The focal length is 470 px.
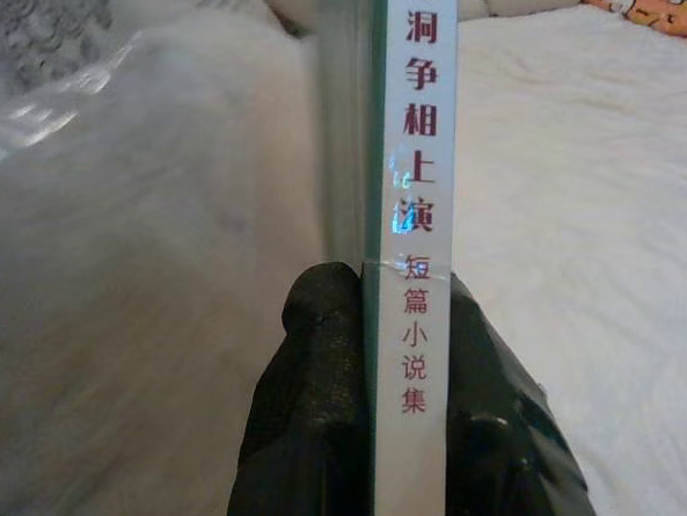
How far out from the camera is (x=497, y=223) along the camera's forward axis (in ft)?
1.406

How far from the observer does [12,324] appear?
11.9 cm

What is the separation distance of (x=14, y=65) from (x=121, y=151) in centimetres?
17.1

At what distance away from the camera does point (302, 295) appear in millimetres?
80

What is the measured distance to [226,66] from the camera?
209 mm

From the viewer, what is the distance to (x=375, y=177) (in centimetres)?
6.5

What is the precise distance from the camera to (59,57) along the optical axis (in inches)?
11.80

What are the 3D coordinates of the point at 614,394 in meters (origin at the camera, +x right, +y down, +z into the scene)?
(0.163, 0.082, 0.287)

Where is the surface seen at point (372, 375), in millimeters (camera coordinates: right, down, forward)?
(4, 15, 62)

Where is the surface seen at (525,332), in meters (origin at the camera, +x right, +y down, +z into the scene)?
(0.125, 0.051, 0.326)

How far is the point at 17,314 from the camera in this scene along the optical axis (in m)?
0.120

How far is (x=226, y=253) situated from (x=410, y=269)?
111 mm

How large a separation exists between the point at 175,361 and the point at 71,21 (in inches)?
11.58

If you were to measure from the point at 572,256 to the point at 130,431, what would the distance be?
36.0 cm

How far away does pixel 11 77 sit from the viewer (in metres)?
0.257

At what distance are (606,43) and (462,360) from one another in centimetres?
99.0

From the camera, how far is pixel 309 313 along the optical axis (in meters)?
0.074

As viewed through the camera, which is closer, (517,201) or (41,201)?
(41,201)

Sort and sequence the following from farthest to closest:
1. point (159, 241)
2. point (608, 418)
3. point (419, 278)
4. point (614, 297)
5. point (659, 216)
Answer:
1. point (659, 216)
2. point (614, 297)
3. point (608, 418)
4. point (159, 241)
5. point (419, 278)

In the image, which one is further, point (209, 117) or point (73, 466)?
point (209, 117)

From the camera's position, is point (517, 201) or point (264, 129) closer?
point (264, 129)

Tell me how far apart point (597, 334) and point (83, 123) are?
322 mm

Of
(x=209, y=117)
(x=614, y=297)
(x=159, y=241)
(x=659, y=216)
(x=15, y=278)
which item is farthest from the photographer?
(x=659, y=216)
